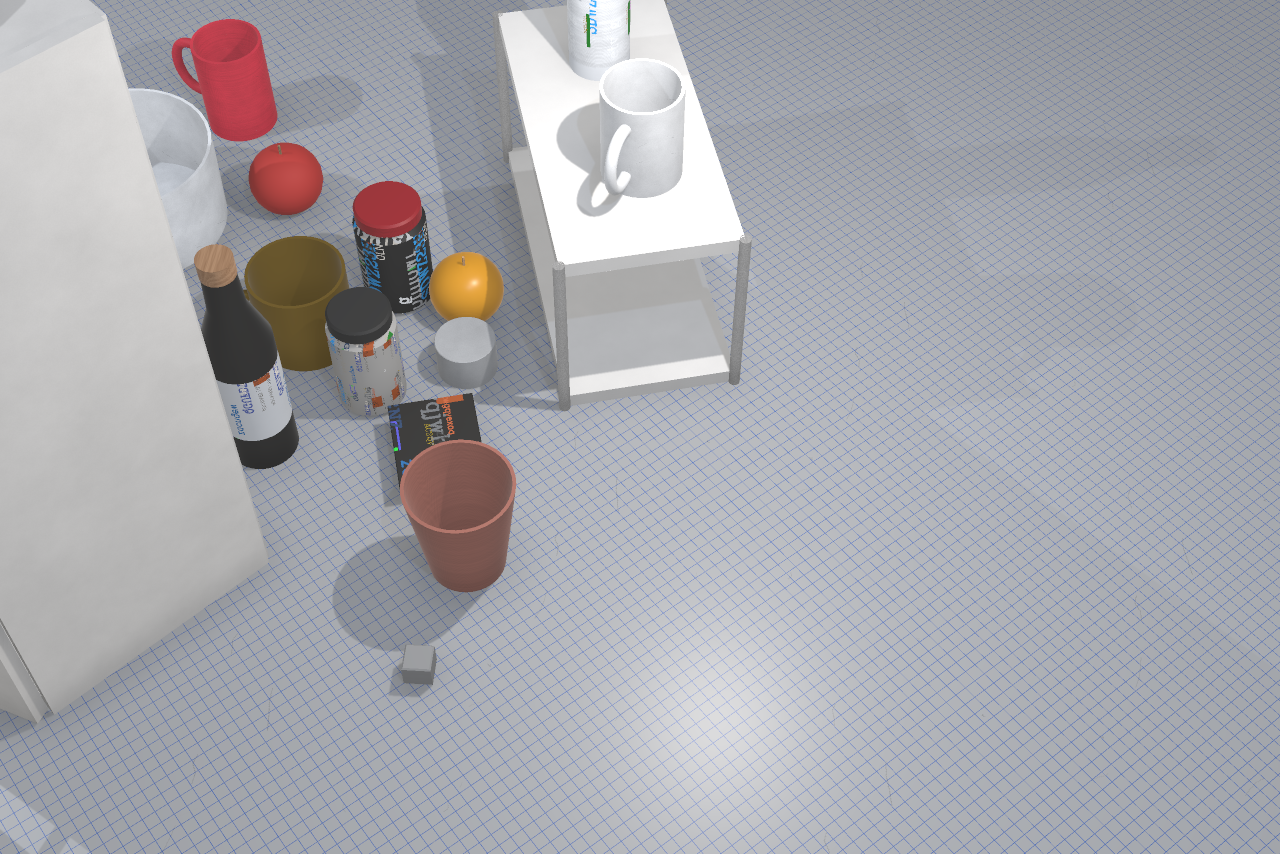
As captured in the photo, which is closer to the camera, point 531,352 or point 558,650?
point 558,650

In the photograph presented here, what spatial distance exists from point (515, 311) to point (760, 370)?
0.237 meters

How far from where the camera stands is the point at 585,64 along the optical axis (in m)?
1.471

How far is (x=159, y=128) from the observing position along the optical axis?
1.635 meters

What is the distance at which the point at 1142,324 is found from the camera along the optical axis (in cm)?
155.1

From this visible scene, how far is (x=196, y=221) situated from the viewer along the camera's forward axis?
1.561 m

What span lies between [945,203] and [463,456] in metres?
0.597

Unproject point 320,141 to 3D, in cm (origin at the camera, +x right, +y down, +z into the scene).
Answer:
(-32.7, -29.2, 169.7)

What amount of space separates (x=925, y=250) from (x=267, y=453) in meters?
0.654

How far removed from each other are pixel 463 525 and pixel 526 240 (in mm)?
345

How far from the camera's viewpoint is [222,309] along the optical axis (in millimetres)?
1299

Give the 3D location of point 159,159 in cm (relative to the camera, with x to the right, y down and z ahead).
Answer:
(-48.3, -26.9, 166.8)

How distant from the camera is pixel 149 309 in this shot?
1.104m

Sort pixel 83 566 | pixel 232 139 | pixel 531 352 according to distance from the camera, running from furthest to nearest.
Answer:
1. pixel 232 139
2. pixel 531 352
3. pixel 83 566

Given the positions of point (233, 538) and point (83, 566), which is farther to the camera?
point (233, 538)

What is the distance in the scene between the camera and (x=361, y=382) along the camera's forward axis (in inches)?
56.38

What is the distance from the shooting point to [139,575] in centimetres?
126.4
